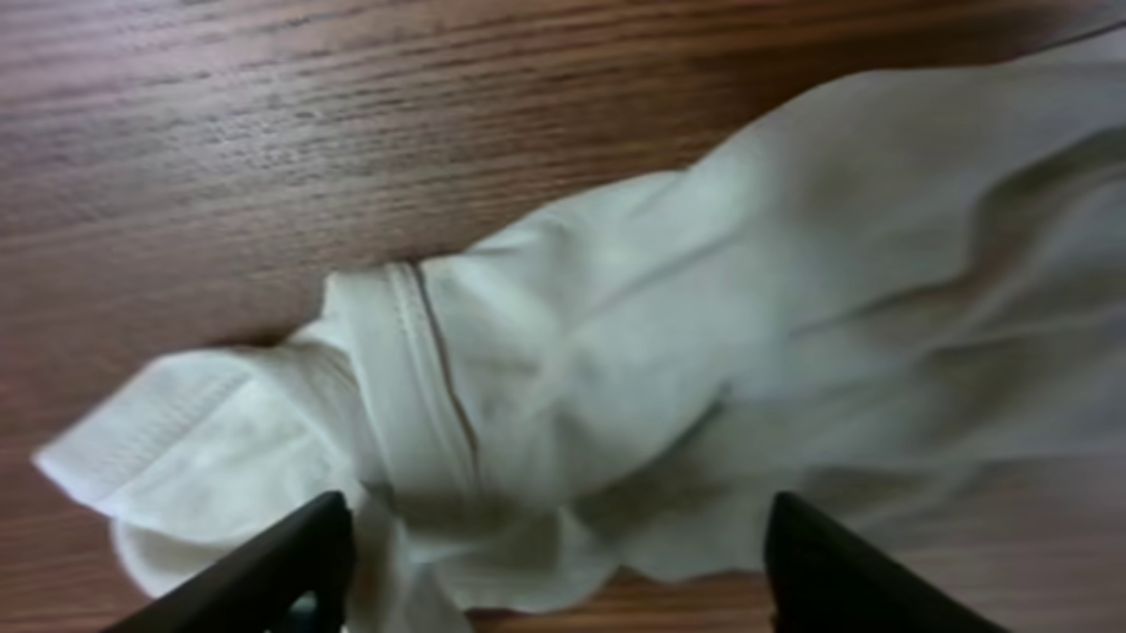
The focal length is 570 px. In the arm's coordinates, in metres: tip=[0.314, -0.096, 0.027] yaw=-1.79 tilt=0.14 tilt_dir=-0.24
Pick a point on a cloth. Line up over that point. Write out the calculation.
Cloth: pixel (806, 317)
Going straight down, the gripper lands at: (559, 437)
Offset right in the image ≈ 0.050 m
Offset up in the image ≈ 0.027 m
Image right, in the arm's axes = (cos(yaw), sin(yaw)) = (cos(-1.79), sin(-1.79)) = (-0.217, -0.976)
Image up, in the arm's axes = (-sin(yaw), cos(yaw)) = (0.976, -0.217)
Move = offset right × image right + offset up × image up = 0.050 × (-0.217, -0.976) + 0.027 × (0.976, -0.217) = (0.016, -0.055) m
New position = tip + move = (0.314, -0.096) + (0.016, -0.055) = (0.330, -0.151) m
Length of the move = √(0.016² + (-0.055)²) = 0.057 m
Lined up before the move (within 0.02 m)? 0.057 ≥ 0.02, so no
